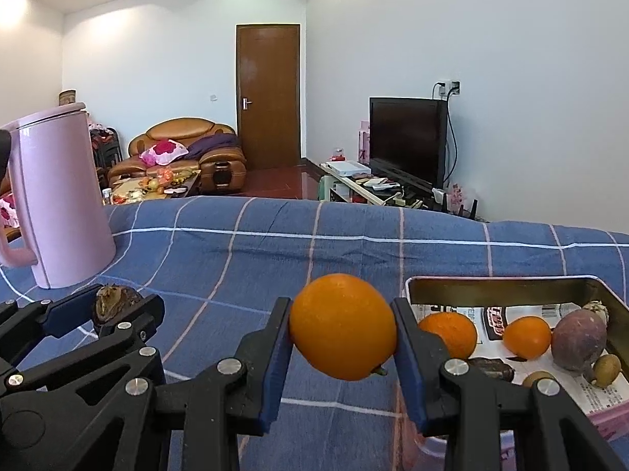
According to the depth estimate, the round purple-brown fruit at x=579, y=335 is 17 centimeters from the camera.
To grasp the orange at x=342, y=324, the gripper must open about 3 centimeters.
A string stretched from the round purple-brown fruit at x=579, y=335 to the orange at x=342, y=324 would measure 19 centimeters.
